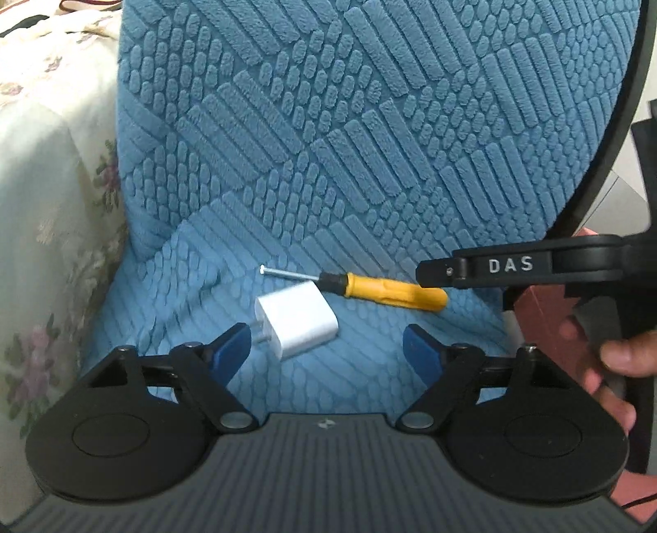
**From the camera, how far is the point at (184, 130)?**
The depth is 178 mm.

**Is the point at (396, 195) nearer to the point the photo was taken from than the point at (255, 34)?**
No

**From this vantage point, how far off is the point at (68, 222)?**
About 149 mm from the camera.

